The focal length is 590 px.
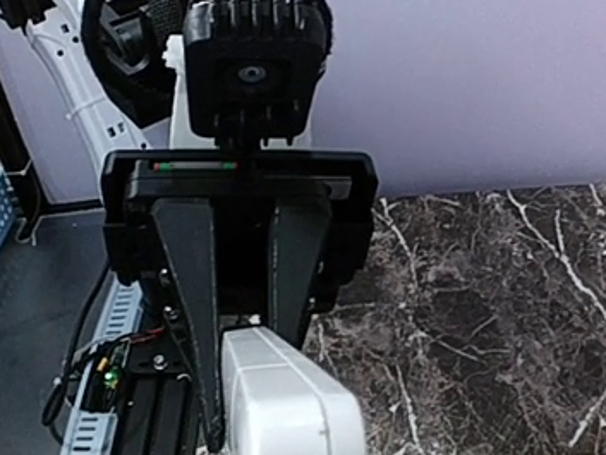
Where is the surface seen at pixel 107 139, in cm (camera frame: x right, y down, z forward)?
(-16.9, -7.7, 48.7)

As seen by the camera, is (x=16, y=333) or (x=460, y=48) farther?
(x=460, y=48)

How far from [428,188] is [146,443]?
0.49m

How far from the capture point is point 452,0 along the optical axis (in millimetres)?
630

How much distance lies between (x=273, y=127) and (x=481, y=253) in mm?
506

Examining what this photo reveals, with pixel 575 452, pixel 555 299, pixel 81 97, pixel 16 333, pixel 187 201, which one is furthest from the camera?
pixel 16 333

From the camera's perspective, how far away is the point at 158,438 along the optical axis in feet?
1.60

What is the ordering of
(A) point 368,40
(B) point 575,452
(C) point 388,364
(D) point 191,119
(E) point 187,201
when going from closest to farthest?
1. (D) point 191,119
2. (E) point 187,201
3. (B) point 575,452
4. (C) point 388,364
5. (A) point 368,40

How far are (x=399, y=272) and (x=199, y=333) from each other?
1.555 feet

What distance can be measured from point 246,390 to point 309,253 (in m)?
0.11

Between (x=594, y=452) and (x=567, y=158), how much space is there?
44.9cm

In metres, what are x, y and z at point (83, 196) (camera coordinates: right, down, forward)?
(-0.310, -0.046, 0.794)

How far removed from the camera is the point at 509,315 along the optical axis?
560 mm

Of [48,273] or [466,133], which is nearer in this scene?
[48,273]

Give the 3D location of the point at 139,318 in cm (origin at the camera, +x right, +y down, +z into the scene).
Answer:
(-17.4, 9.6, 60.8)

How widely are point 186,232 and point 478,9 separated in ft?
1.87

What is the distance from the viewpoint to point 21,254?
72.1 cm

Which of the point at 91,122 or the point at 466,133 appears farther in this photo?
the point at 466,133

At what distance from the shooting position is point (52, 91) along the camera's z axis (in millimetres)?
692

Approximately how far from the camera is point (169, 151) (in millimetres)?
209

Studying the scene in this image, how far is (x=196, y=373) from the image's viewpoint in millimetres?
172

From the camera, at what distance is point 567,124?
2.377 feet

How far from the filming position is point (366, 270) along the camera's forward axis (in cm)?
63.4
